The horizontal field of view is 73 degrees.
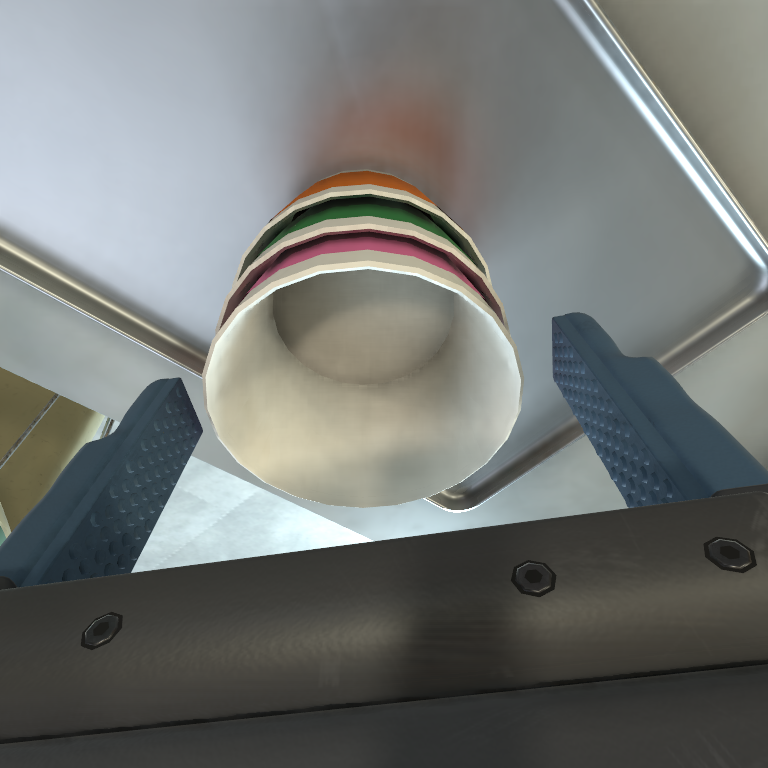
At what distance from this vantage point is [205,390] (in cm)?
13.2

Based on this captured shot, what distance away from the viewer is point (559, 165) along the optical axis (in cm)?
19.2

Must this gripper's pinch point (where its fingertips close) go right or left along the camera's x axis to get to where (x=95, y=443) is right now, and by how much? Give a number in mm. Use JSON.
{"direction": "left", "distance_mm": 64}

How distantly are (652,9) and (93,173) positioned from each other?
7.73 inches

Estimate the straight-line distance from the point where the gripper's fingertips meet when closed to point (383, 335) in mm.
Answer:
32

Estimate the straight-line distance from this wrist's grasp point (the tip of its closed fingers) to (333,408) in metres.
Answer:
0.037

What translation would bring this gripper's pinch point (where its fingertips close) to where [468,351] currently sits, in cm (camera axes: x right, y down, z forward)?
(3.2, -0.8, 1.4)

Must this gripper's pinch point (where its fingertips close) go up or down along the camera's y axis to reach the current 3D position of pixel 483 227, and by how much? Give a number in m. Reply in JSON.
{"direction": "up", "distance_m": 0.060}

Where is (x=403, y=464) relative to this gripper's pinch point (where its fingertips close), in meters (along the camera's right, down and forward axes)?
(0.011, 0.029, 0.019)

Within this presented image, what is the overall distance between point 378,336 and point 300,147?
2.88 inches

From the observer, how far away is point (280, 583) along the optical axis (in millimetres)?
63

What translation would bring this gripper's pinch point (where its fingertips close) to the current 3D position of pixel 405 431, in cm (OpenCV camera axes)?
(1.2, 1.8, 2.6)

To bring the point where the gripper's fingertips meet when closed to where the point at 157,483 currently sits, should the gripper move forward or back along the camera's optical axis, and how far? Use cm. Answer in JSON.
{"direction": "back", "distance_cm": 2.3}

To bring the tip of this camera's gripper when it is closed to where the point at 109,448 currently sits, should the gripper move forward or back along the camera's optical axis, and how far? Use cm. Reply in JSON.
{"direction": "back", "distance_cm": 3.1}

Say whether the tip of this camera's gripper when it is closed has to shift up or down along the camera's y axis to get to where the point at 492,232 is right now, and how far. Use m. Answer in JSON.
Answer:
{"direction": "up", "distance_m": 0.058}

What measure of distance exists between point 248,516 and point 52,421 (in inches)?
52.22

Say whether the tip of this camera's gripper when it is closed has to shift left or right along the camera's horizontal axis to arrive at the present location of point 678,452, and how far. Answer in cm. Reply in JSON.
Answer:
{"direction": "right", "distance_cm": 5.5}

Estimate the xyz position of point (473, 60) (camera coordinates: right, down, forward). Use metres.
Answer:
(0.029, -0.106, 0.170)

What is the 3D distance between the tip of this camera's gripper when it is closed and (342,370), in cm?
3.9

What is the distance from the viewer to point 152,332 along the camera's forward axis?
229 mm
